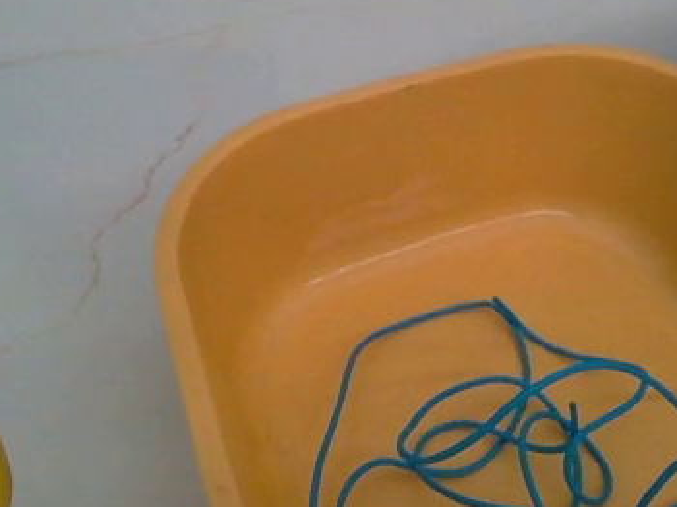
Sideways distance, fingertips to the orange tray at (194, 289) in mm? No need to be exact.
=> 44 left
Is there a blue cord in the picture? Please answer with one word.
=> Yes
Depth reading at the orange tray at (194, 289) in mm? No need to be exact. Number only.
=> 177
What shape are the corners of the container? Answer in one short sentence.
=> The container's corners are rounded.
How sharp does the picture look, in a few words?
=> Somewhat soft and grainy
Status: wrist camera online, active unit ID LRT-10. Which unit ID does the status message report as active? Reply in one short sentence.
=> The active unit ID is LRT-10.
